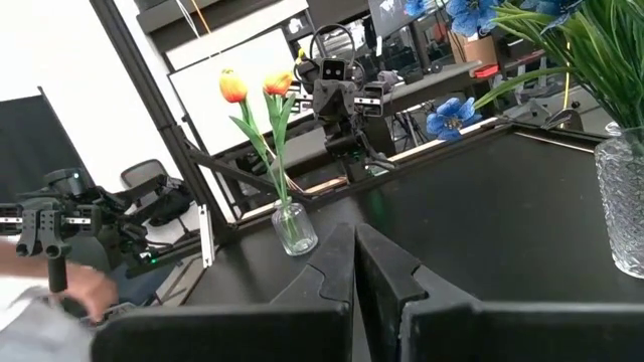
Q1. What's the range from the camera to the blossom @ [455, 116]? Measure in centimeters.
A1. 22.7 centimeters.

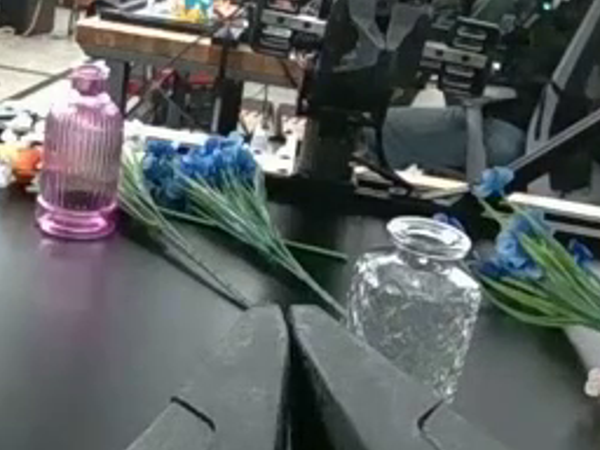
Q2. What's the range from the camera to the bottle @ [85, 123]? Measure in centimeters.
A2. 57.9 centimeters.

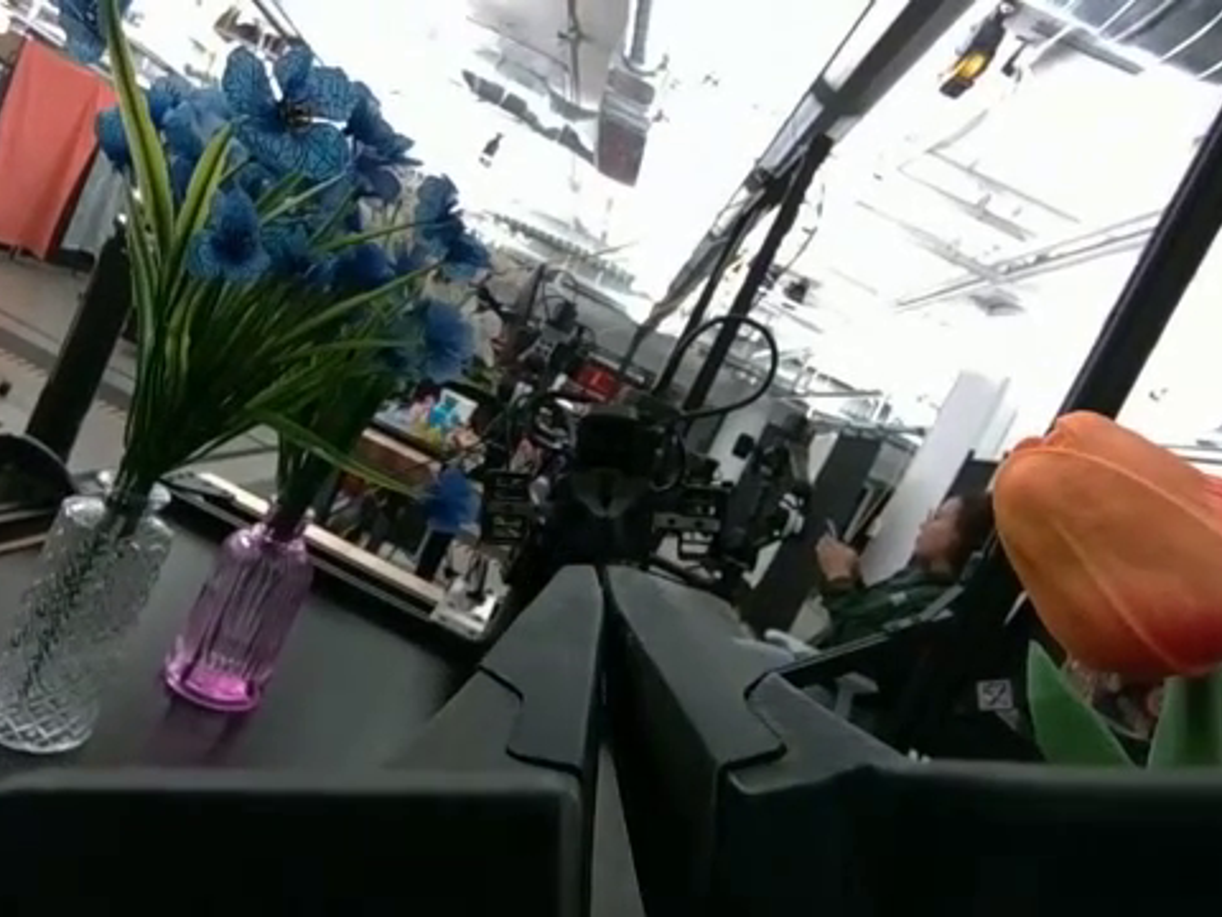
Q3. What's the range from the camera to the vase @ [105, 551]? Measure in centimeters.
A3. 38.6 centimeters.

